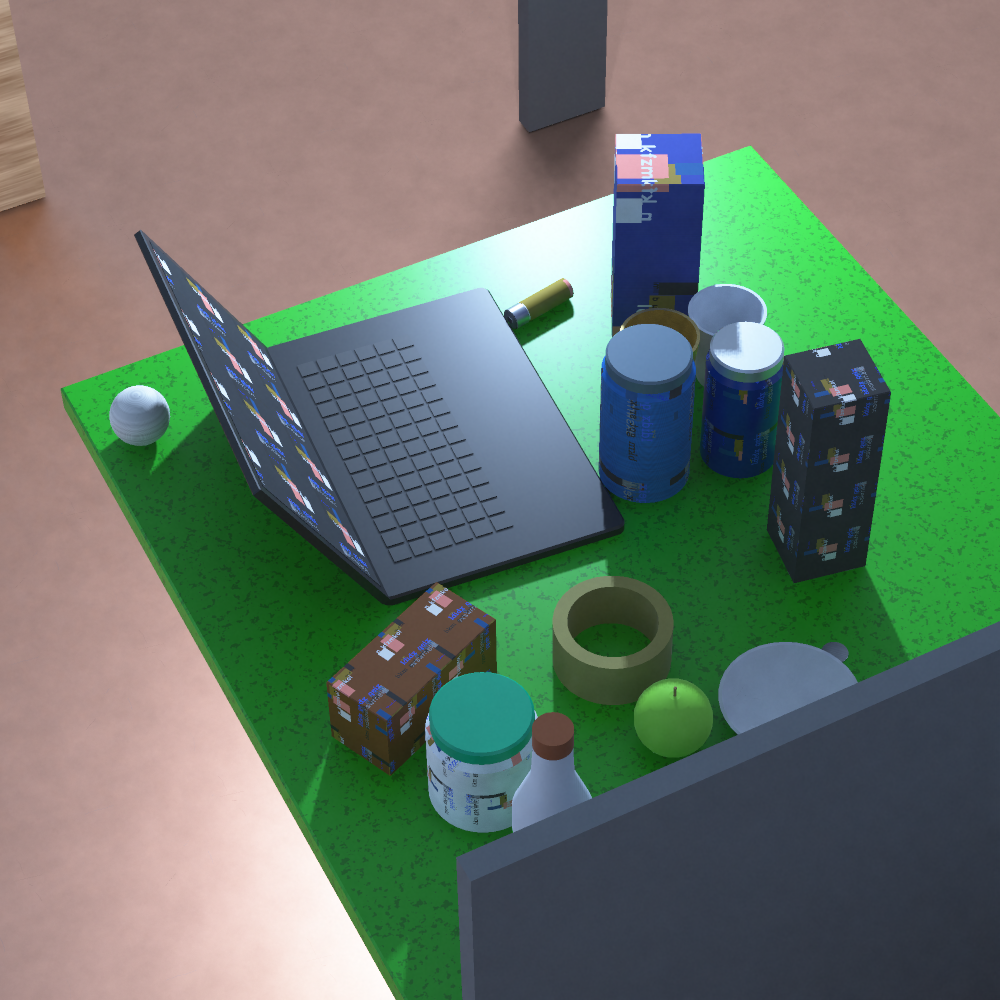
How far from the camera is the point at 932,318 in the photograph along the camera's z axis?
137.08 inches

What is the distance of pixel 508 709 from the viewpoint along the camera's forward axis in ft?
6.326

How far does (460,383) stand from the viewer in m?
2.301

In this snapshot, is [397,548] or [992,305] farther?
[992,305]

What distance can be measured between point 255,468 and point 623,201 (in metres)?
0.447

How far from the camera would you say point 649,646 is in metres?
2.041

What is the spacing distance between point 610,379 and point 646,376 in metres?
0.036

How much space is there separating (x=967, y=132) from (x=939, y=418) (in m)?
1.581

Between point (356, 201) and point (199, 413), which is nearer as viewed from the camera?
point (199, 413)

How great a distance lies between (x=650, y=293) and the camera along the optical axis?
90.43 inches

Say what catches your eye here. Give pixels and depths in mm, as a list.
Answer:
- coin (837, 650): 2095 mm

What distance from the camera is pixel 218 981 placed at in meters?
2.772

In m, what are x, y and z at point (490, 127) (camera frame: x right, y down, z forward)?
(-0.014, -0.566, 3.777)

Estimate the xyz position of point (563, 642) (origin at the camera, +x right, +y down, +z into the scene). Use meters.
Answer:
(0.052, 0.117, 2.045)

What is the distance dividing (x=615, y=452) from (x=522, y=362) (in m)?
0.187

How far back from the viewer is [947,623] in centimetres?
211.6

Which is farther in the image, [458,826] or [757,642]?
[757,642]

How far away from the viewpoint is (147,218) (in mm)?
3645
